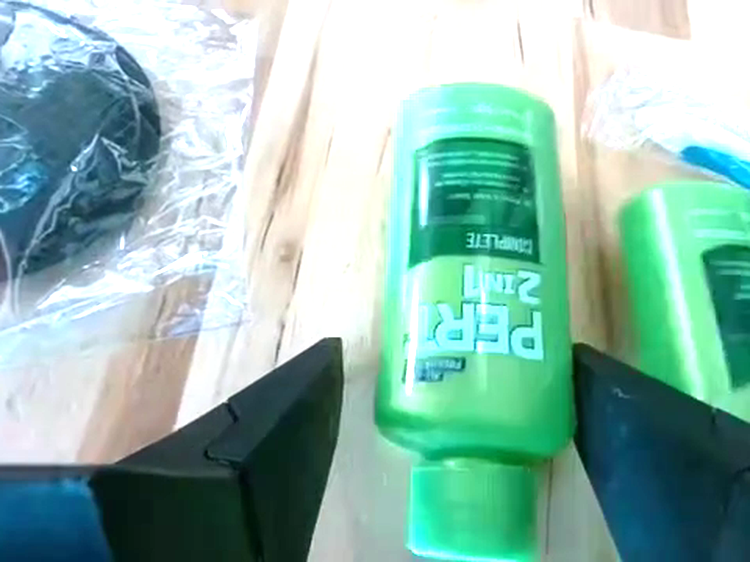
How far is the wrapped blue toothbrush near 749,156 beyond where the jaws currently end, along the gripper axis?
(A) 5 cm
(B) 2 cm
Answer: (A) 5 cm
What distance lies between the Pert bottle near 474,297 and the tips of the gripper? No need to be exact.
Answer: 2 cm.
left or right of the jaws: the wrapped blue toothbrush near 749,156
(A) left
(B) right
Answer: (B) right
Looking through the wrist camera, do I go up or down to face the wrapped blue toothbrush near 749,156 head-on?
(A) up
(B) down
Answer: (A) up
